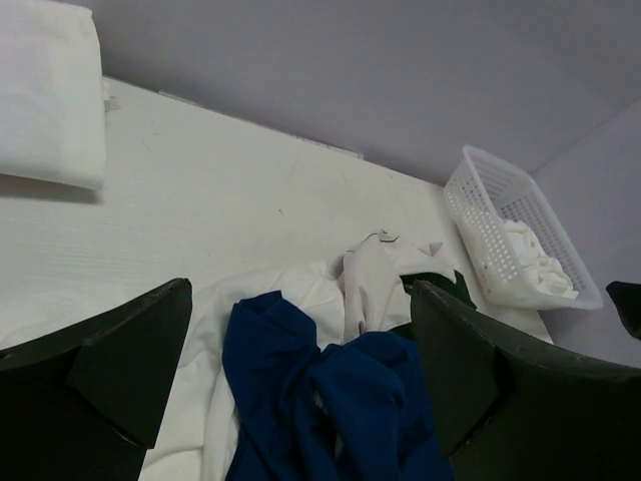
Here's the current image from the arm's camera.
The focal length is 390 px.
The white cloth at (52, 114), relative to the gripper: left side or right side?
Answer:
left
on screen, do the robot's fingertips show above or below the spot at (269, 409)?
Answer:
above
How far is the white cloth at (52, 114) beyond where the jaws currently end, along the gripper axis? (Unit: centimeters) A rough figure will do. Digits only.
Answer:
27
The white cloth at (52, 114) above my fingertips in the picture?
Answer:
yes
